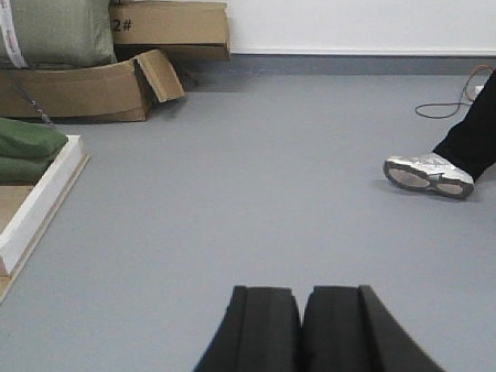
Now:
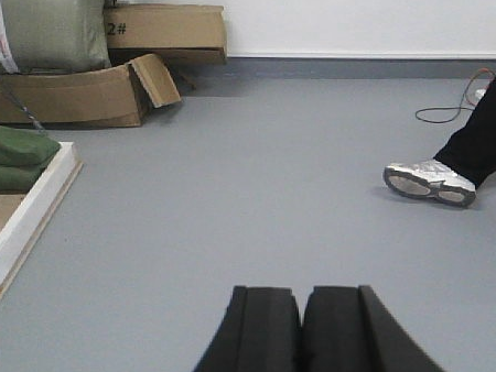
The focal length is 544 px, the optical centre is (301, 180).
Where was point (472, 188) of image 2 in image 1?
[470, 181]
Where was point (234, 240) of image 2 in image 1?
[237, 230]
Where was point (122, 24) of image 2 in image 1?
[128, 21]
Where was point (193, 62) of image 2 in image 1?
[196, 58]
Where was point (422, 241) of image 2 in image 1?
[421, 232]
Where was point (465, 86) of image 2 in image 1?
[465, 82]
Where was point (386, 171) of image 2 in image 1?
[386, 164]
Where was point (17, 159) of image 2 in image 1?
[25, 151]
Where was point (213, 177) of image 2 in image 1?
[216, 170]
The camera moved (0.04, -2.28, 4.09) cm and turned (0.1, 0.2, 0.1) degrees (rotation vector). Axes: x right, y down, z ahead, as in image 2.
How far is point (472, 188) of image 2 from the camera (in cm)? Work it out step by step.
In image 1: (470, 181)
Lens distortion: small
With the camera's turn undone = (470, 181) rotated by (-0.1, -0.2, -0.1) degrees = (468, 182)
Shift in y = 182 - 188 = -6 px, too small to triangulate
Depth ≈ 174.5 cm
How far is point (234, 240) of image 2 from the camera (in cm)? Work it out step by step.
In image 1: (237, 230)
Lens distortion: small
With the camera's turn undone = (237, 230) rotated by (-0.1, -0.2, -0.1) degrees = (235, 231)
Shift in y = 231 - 240 = -9 px, too small to triangulate
Depth ≈ 161.3 cm
